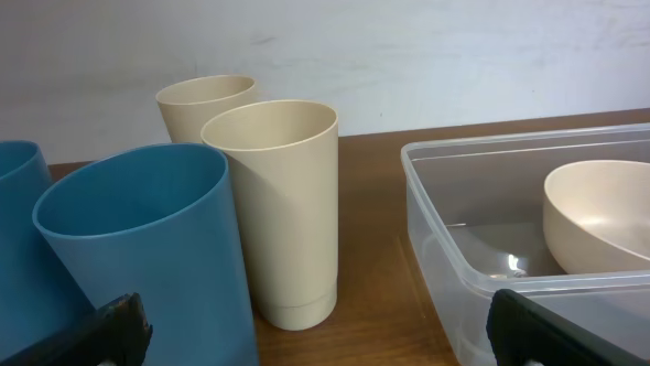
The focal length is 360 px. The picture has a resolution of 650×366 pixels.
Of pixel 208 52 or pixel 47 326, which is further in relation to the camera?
pixel 208 52

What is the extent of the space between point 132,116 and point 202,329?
52.0 centimetres

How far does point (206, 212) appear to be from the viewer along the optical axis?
17.4 centimetres

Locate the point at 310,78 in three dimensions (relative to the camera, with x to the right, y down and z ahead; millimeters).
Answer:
(-25, -174, 599)

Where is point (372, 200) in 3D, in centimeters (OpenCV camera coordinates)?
(6.0, 2.2, 45.2)

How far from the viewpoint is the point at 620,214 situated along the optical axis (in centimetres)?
36.2

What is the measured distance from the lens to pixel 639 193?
34.8 cm

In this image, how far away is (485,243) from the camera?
1.203 feet

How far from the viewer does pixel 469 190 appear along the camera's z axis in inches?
14.57

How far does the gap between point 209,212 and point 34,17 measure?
0.573 metres

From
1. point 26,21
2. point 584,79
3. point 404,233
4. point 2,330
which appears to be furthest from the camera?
point 584,79

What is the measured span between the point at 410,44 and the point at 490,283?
0.477 meters

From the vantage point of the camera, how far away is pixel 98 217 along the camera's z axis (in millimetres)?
222

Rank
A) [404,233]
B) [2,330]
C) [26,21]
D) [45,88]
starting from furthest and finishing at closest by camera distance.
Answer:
[45,88], [26,21], [404,233], [2,330]

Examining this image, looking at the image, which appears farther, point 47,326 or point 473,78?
point 473,78

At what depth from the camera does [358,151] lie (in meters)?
0.578

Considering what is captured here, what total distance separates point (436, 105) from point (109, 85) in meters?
0.553

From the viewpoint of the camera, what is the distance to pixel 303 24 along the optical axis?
55.9 cm

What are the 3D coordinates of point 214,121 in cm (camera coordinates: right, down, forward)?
(-8.1, -4.5, 26.1)

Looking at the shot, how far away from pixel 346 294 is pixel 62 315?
217 millimetres

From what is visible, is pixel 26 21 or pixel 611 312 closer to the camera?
pixel 611 312

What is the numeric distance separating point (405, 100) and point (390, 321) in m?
0.431

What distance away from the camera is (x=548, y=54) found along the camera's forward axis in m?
0.606
